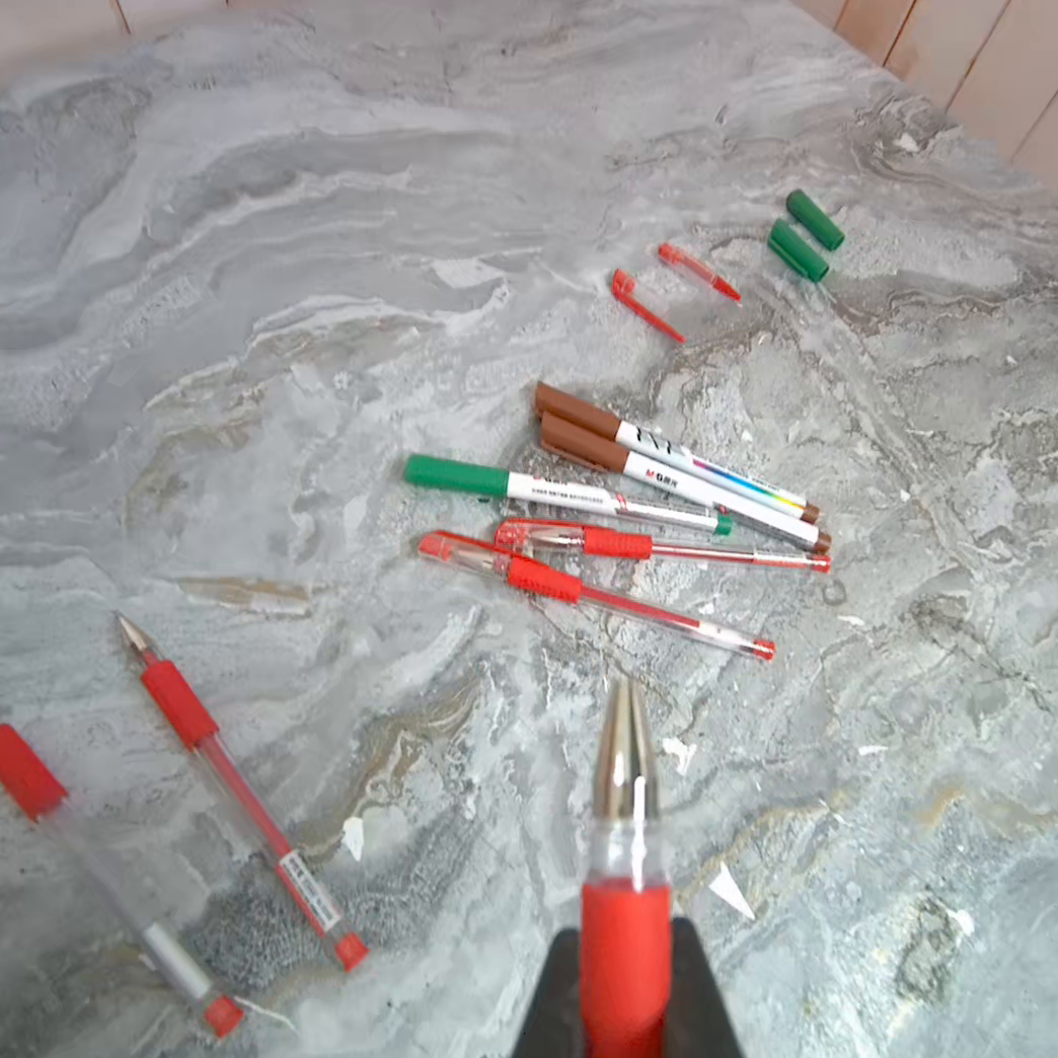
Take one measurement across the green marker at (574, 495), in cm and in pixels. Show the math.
Physical span: about 14.2 cm
Opposite edges: (404, 467), (733, 522)
Span in the image = sqrt((733 - 404)^2 + (522 - 467)^2) = 334 px
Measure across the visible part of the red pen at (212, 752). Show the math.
Physical span: about 13.8 cm
Opposite edges: (117, 613), (358, 962)
Span in the image = sqrt((358 - 117)^2 + (962 - 613)^2) = 424 px
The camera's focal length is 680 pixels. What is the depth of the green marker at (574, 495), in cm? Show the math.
Distance = focal length * physical span / span in the image = 680 * 14.2 / 334 = 28.9 cm
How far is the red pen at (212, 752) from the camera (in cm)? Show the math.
Distance = focal length * physical span / span in the image = 680 * 13.8 / 424 = 22.1 cm
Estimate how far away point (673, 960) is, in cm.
8.4
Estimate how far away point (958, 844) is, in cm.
27.4
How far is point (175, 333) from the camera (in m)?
0.294
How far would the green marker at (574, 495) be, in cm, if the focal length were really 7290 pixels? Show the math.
Distance = focal length * physical span / span in the image = 7290 * 14.2 / 334 = 309.9 cm
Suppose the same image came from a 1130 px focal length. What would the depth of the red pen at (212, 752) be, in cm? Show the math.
Distance = focal length * physical span / span in the image = 1130 * 13.8 / 424 = 36.8 cm
